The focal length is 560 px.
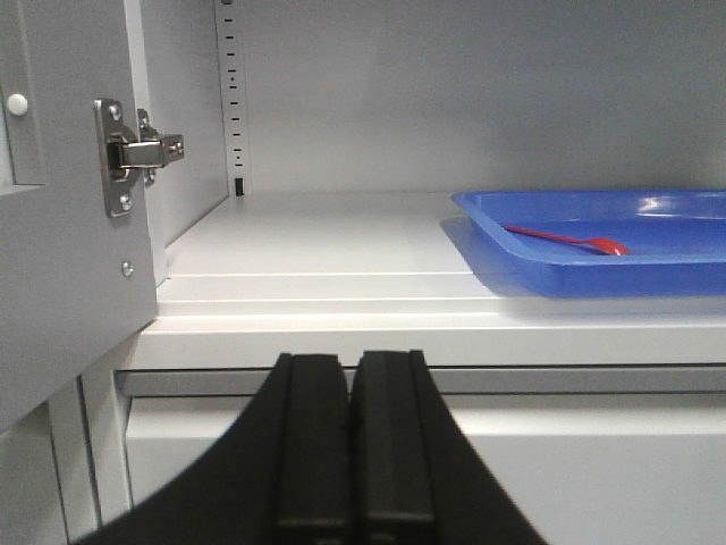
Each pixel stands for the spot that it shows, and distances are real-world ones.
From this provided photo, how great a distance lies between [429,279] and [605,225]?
0.754 ft

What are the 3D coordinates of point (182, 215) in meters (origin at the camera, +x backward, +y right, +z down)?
(-0.544, -0.163, -0.031)

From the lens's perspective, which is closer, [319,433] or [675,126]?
[319,433]

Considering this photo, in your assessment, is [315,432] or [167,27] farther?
[167,27]

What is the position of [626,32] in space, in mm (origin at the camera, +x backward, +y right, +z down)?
(-698, 341, -264)

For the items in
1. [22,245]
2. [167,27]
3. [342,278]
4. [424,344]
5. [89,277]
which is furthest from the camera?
[167,27]

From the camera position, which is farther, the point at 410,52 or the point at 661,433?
the point at 410,52

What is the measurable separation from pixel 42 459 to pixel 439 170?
556mm

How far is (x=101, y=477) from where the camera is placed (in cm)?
34.1

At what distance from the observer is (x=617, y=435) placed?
342mm

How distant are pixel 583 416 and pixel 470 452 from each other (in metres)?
0.298

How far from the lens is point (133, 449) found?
0.340 meters

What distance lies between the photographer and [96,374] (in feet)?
1.095

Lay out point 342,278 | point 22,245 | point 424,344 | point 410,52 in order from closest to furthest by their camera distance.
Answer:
1. point 22,245
2. point 424,344
3. point 342,278
4. point 410,52

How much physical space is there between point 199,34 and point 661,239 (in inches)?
19.89

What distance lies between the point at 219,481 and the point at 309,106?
0.689 m

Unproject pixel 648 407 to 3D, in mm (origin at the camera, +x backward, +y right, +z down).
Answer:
(-347, 183, 98)

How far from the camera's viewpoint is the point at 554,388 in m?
0.340

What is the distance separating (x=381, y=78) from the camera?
71.8cm

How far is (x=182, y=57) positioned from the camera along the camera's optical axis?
553mm

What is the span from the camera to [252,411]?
9.2 cm

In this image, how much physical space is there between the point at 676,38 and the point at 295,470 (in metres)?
0.796

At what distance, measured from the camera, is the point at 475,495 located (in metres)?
0.074
